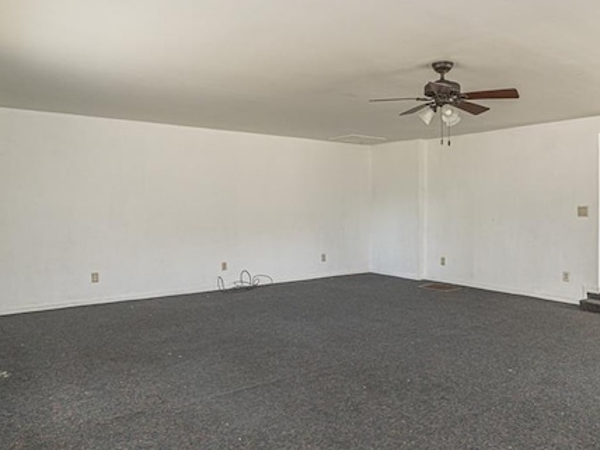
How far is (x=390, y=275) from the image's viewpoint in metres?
8.43

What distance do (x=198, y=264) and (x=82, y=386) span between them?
3568mm

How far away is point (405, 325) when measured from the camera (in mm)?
5062

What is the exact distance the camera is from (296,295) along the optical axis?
6857 millimetres

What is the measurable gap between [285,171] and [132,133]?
2.34 meters

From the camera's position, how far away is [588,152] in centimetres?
584

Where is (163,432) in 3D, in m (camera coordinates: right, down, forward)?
(-0.75, 1.15, 2.90)

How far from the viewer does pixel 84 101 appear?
538cm

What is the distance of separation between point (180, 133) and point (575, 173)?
5.20m

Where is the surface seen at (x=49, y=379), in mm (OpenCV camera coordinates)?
(-1783, 1104, 3813)

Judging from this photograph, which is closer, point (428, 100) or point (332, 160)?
point (428, 100)

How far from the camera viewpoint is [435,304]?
6038 mm

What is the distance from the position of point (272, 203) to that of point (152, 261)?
1.99 m

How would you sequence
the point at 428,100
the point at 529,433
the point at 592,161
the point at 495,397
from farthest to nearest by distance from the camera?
the point at 592,161 → the point at 428,100 → the point at 495,397 → the point at 529,433

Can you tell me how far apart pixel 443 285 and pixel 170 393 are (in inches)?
194

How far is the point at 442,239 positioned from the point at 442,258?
1.02 ft

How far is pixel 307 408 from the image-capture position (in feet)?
10.3

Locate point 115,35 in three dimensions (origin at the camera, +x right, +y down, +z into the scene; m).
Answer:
(-1.16, -1.20, 3.25)

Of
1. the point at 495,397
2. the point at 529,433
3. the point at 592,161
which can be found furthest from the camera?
the point at 592,161

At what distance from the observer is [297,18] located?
2840 mm

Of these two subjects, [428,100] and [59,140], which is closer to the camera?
[428,100]

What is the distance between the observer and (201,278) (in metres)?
7.20

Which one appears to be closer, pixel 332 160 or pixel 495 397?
pixel 495 397
